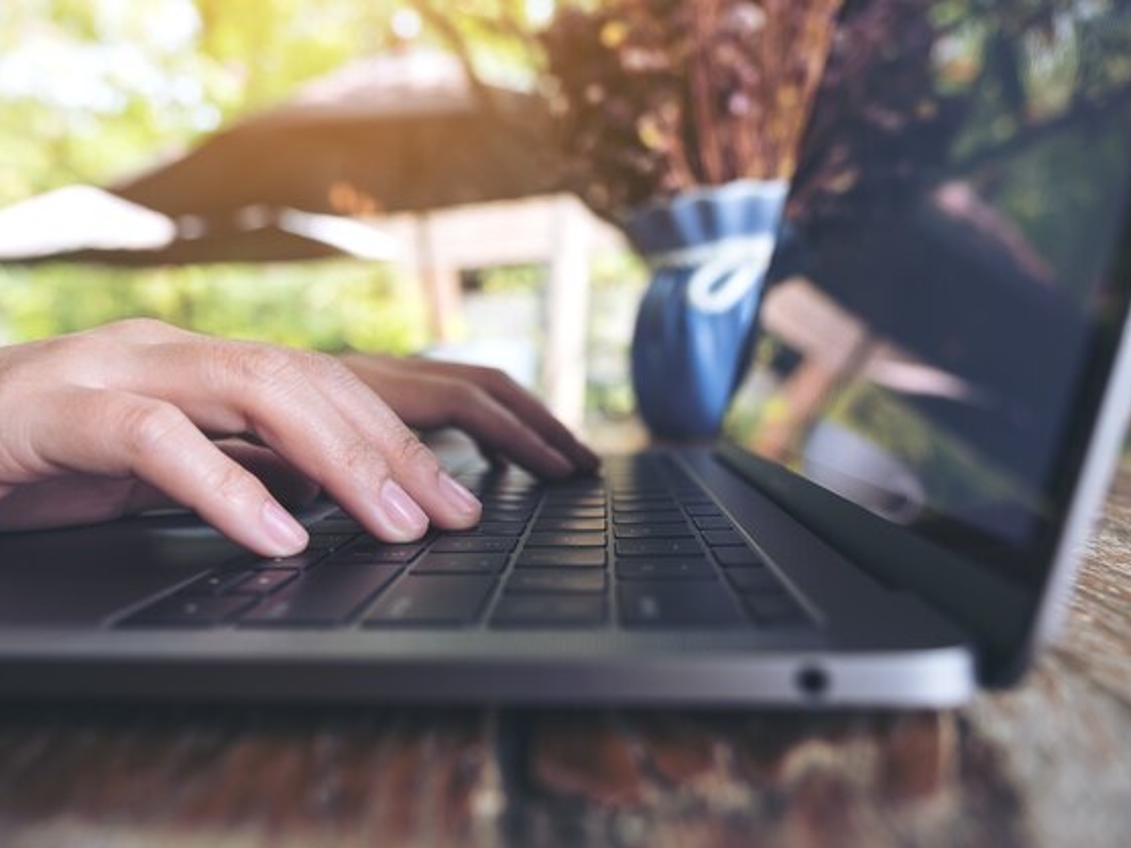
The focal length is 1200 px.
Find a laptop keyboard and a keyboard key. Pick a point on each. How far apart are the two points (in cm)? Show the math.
Laptop keyboard: at (515, 566), depth ≈ 21.9 cm
Keyboard key: at (324, 596), depth ≈ 20.3 cm
Offset across the image ≈ 3.2 cm
Depth offset = 21.9 - 20.3 = 1.6 cm
Total distance = √(offset across the image² + depth offset²) = √(3.2² + 1.6²) = 3.6 cm
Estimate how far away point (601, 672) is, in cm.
17.6
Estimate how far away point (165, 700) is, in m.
0.183
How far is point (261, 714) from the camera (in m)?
0.184
